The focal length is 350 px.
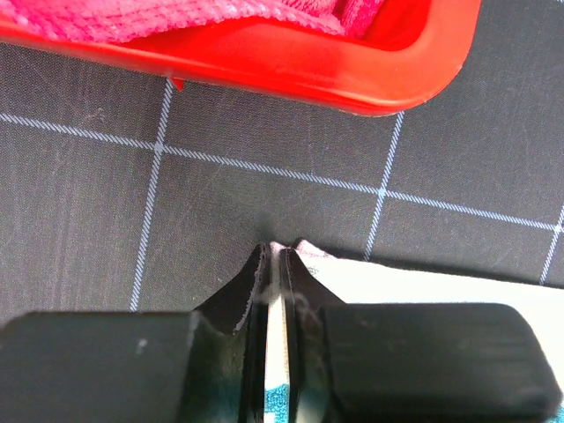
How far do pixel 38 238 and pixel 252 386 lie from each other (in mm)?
131

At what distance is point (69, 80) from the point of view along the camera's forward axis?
13.9cm

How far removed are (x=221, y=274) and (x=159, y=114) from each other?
7.6cm

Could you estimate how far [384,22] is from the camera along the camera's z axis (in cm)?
9.5

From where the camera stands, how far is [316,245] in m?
0.17

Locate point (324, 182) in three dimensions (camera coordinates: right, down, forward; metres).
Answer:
(0.019, -0.014, 0.161)

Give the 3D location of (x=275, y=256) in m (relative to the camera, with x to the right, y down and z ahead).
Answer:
(-0.003, 0.017, 0.133)

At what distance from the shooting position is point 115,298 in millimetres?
155

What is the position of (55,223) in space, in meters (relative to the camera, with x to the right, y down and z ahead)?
(-0.097, 0.004, 0.146)

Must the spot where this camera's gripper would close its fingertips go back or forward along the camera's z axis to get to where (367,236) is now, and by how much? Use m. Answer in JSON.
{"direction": "forward", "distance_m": 0.019}

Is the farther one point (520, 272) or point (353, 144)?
point (520, 272)

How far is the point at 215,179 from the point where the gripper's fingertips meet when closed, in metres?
0.04

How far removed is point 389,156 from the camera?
6.45 inches

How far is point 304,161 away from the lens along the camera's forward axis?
158 millimetres

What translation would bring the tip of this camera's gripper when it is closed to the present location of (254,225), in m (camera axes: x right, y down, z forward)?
(-0.010, -0.013, 0.010)

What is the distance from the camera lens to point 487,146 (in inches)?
6.72

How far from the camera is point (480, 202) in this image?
6.88 inches

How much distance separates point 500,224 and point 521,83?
7.0cm

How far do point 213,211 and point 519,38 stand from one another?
0.17 metres

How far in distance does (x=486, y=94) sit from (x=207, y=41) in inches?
5.92

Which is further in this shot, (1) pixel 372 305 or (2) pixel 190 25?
(2) pixel 190 25

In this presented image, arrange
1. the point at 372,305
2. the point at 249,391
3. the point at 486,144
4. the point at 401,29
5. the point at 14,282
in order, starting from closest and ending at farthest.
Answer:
1. the point at 372,305
2. the point at 249,391
3. the point at 401,29
4. the point at 14,282
5. the point at 486,144

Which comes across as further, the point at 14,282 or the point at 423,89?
the point at 14,282

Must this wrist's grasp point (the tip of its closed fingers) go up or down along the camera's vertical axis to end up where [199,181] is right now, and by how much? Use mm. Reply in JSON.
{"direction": "up", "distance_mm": 32}

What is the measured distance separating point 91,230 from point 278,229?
0.268 feet

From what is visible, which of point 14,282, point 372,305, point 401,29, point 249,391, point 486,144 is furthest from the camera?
point 486,144

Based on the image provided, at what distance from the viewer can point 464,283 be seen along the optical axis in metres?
0.18
